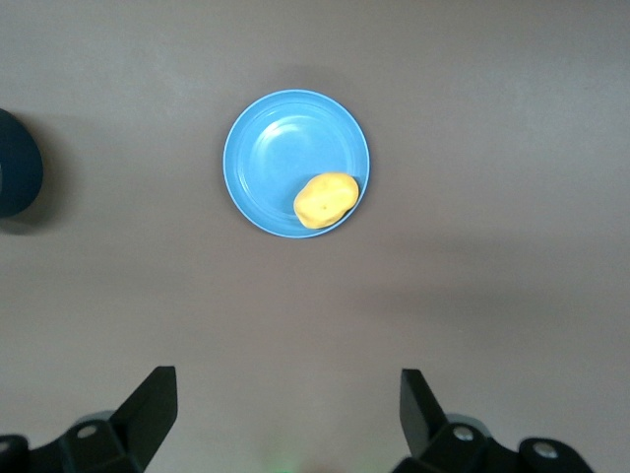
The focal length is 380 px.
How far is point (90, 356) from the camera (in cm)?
61.2
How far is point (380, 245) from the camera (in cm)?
56.8
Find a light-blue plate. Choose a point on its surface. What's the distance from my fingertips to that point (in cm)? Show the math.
Where the fingertips would meet: pixel (292, 376), depth ≈ 16.4 cm
Light-blue plate: pixel (291, 137), depth ≈ 52.9 cm
Forward = object depth − fingertip depth = 52.9 − 16.4 = 36.5 cm
Right of the fingertips ≈ -2.5 cm
Down from the fingertips ≈ -19.9 cm
Total distance = √(forward² + right² + down²) = √(36.5² + (-2.5)² + (-19.9)²) = 41.6 cm
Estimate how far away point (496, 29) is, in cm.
50.0
